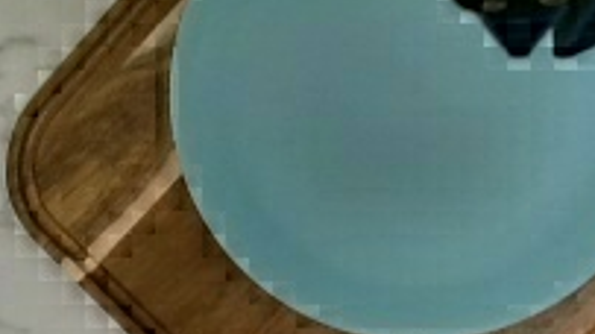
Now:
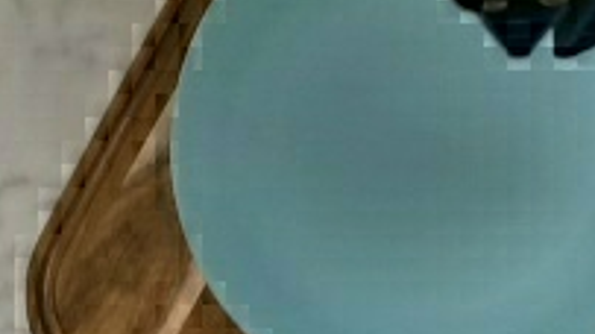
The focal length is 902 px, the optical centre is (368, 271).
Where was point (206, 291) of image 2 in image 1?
[181, 181]
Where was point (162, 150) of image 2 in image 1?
[167, 42]
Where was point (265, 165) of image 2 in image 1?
[261, 75]
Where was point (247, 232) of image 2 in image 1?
[230, 134]
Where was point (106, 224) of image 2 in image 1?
[101, 96]
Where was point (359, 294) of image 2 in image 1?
[320, 214]
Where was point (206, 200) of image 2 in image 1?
[199, 94]
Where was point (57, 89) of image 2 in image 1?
out of view
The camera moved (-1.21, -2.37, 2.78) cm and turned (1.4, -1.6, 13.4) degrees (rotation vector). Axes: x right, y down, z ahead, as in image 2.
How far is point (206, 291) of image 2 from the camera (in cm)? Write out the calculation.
Same point in image 1: (181, 181)
Lens distortion: small
Corrected for the turn = (181, 181) rotated by (-1.4, 1.6, -13.4) degrees = (194, 246)
Shift in y = 246 − 291 = -45 px
Pixels from centre = 246 − 271 = -25 px
Depth = (focal length × move down − pixels from centre × move ahead) ÷ shift = (902 × (-2.37) − (-25) × 2.78) ÷ (-45) = (-2137.74 − (-69.5)) ÷ (-45) = -2068.24 ÷ (-45) = 46.0 cm
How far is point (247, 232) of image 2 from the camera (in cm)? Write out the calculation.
Same point in image 1: (230, 134)
Lens distortion: small
Corrected for the turn = (230, 134) rotated by (-1.4, 1.6, -13.4) degrees = (231, 189)
Shift in y = 189 − 232 = -43 px
Pixels from centre = 189 − 271 = -82 px
Depth = (focal length × move down − pixels from centre × move ahead) ÷ shift = (902 × (-2.37) − (-82) × 2.78) ÷ (-43) = (-2137.74 − (-227.96)) ÷ (-43) = -1909.78 ÷ (-43) = 44.4 cm
